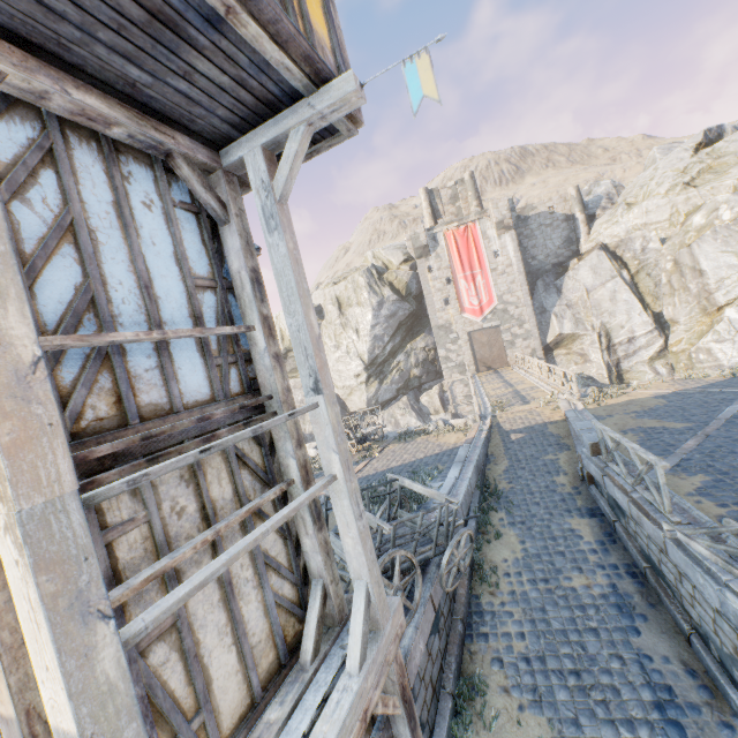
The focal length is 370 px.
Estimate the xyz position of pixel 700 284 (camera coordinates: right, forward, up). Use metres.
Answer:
(22.70, 25.27, 5.80)

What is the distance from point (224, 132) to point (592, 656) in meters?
9.79

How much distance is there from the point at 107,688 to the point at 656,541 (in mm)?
8160

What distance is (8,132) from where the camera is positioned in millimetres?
2803

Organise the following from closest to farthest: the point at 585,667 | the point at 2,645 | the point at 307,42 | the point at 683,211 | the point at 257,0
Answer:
the point at 2,645
the point at 257,0
the point at 307,42
the point at 585,667
the point at 683,211

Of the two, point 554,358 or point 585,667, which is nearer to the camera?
point 585,667

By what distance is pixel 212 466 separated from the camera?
150 inches

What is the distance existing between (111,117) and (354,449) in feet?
51.7

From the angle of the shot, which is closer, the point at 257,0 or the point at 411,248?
the point at 257,0

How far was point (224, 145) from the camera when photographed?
4.26 m

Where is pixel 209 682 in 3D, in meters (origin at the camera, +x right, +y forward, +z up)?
(-1.43, 3.31, -2.81)

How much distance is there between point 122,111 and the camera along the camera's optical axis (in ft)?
10.8

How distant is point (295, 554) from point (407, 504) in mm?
4264

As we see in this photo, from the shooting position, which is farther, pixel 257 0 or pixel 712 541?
pixel 712 541

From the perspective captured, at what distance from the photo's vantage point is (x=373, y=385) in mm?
36625

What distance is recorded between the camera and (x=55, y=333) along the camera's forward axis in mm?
2807

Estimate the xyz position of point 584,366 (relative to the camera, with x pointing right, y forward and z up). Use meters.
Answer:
(18.19, 31.22, 0.24)

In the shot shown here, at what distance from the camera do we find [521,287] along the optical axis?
33.1 m

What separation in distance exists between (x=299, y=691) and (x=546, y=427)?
44.7 feet

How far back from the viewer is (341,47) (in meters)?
4.39

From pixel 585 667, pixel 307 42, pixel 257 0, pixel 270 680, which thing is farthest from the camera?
pixel 585 667

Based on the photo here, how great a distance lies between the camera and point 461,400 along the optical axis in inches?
1390

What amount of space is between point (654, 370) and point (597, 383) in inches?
150
